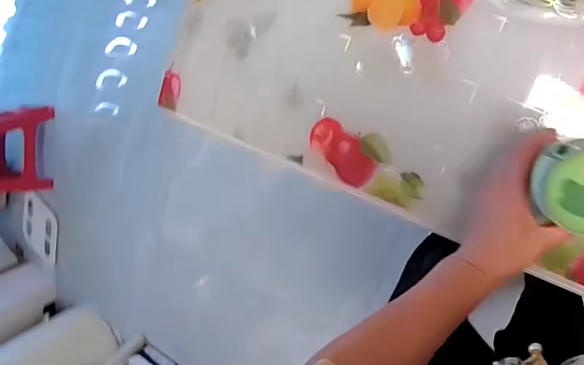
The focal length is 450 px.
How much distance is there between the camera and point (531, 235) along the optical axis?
34.1 centimetres

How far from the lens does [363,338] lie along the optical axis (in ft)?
1.041

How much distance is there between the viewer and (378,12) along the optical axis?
45.7 centimetres

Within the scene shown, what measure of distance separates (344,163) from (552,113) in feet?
0.744

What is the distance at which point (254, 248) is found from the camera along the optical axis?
1479 mm

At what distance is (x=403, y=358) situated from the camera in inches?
12.29

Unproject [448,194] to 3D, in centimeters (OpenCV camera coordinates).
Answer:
(16.1, 1.2, 44.8)

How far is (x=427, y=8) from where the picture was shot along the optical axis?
0.434m

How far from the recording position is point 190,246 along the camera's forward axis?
156.1cm

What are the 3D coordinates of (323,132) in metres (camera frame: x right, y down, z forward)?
(0.033, -0.055, 0.501)

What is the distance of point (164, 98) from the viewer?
0.594 m

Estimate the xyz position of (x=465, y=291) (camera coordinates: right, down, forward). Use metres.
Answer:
(0.134, 0.087, 0.331)

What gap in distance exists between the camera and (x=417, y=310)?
31.8 centimetres
